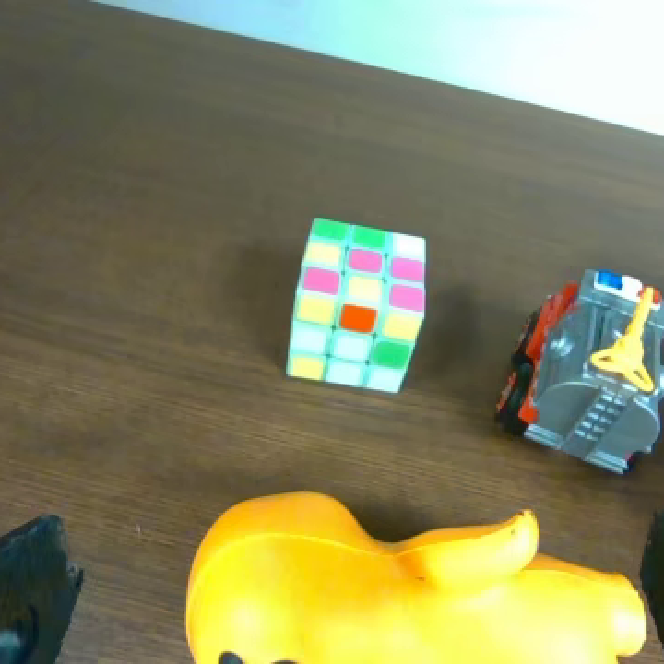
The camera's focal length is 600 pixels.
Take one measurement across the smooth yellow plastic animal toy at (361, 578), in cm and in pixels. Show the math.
Physical size ≈ 13.0 cm
Opposite edges: (190, 578), (624, 578)
Apparent size = 624 − 190 = 434 px
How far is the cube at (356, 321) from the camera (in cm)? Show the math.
Physical size ≈ 7.6 cm
Opposite edges: (345, 384), (374, 228)
Apparent size = √((374 − 345)² + (384 − 228)²) = 159 px
Depth = focal length × physical size ÷ apparent size = 600 × 7.6 ÷ 159 = 28.7 cm
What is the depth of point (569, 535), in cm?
25.6
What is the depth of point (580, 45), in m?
0.521
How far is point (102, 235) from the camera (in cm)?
33.9
